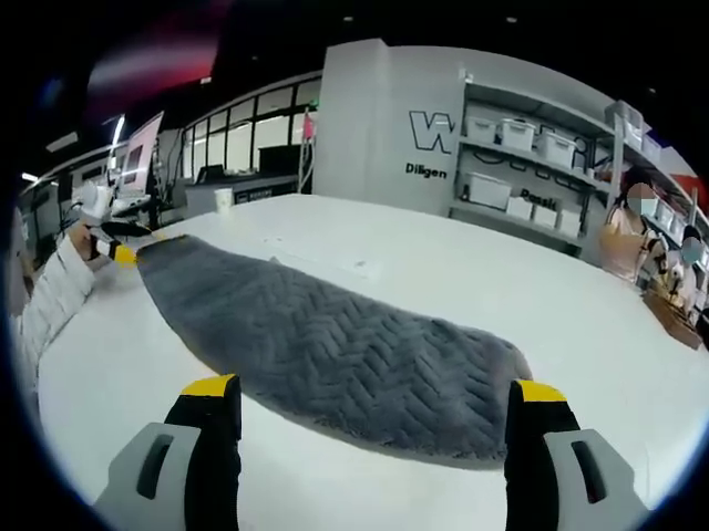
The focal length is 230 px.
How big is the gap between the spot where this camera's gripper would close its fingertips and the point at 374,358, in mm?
77

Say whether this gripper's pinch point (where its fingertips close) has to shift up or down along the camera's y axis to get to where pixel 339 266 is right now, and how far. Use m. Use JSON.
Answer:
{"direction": "up", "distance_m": 0.072}

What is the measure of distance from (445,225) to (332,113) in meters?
2.470

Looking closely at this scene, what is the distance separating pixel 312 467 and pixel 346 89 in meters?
3.105

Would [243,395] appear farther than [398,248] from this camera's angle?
No

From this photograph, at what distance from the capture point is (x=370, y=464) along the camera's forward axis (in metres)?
0.123

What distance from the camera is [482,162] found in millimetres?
2012

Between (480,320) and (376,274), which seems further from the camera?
(376,274)

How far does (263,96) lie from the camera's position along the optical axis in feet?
10.187

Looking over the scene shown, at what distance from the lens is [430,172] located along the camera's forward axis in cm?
230.2

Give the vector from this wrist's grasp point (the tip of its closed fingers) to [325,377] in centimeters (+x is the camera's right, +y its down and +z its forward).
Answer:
(-4.5, 2.8, 5.0)

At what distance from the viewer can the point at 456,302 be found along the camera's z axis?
1.062 ft

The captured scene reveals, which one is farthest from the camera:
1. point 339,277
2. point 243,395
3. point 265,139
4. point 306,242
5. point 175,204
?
point 175,204

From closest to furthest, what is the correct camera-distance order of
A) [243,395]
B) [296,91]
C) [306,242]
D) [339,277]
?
[243,395]
[339,277]
[306,242]
[296,91]

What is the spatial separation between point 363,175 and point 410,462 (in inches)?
109.85

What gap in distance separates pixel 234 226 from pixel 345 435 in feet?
2.040

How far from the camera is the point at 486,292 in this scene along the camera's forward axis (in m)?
0.358

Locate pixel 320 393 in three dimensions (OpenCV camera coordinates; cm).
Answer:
(-3.6, 9.1, 16.3)

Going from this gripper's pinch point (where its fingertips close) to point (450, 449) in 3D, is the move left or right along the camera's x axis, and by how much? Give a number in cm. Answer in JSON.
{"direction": "right", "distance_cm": 4.7}

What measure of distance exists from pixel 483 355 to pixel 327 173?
2899 mm

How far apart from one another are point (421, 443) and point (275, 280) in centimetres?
25.2

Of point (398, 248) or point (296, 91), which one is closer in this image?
point (398, 248)

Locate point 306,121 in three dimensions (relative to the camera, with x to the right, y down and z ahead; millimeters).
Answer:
(-708, -1811, 2246)

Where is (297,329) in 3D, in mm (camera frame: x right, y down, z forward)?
(-70, 54, 225)

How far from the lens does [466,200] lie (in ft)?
6.245

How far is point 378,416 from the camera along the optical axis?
0.149 metres

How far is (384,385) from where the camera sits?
0.575ft
